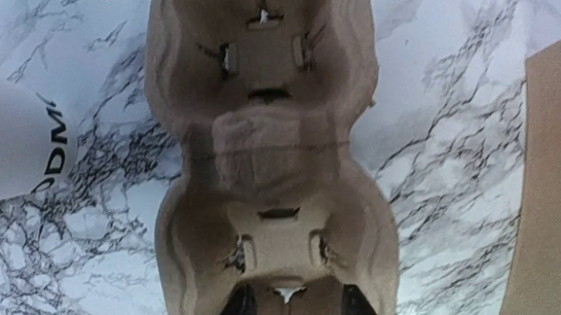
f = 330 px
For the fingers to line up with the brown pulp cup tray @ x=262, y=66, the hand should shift 1.9 centimeters left.
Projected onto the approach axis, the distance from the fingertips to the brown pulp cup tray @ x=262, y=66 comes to 11.4 centimeters.
